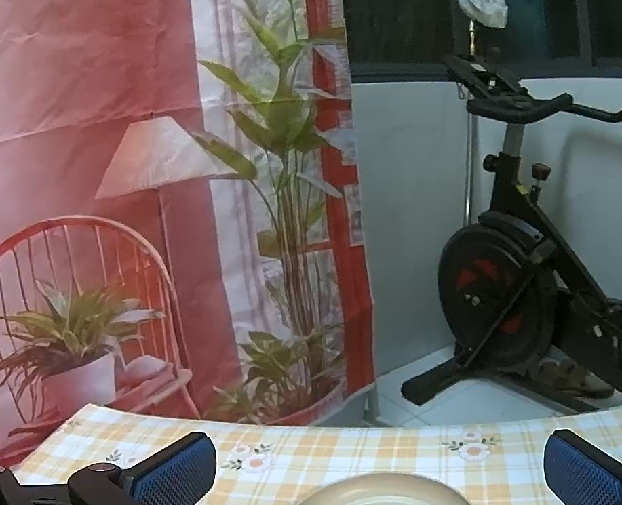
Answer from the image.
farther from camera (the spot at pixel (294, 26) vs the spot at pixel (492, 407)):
the spot at pixel (492, 407)
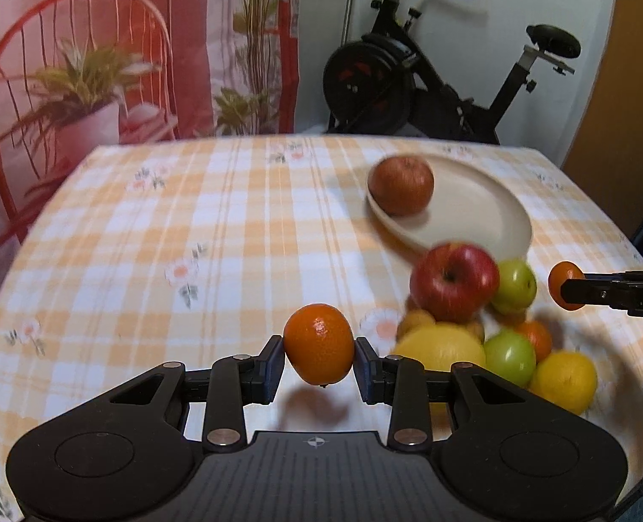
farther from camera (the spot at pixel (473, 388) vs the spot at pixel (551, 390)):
the spot at pixel (551, 390)
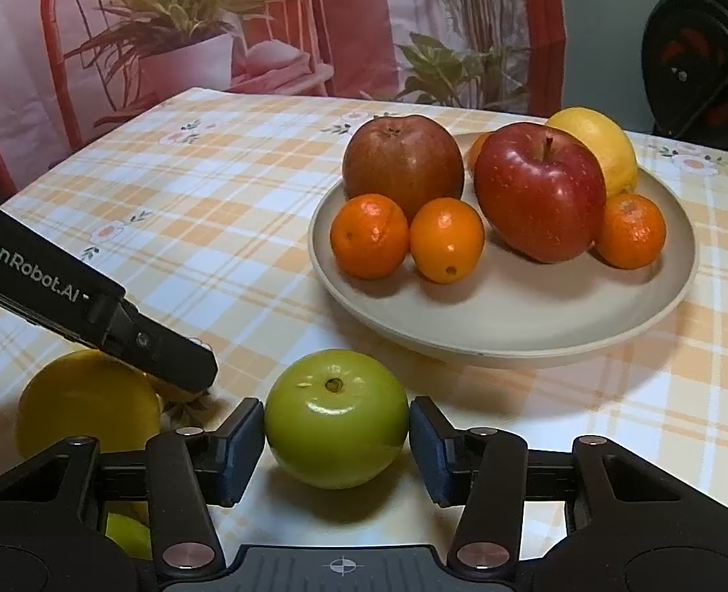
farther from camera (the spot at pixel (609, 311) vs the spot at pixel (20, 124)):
the spot at pixel (20, 124)
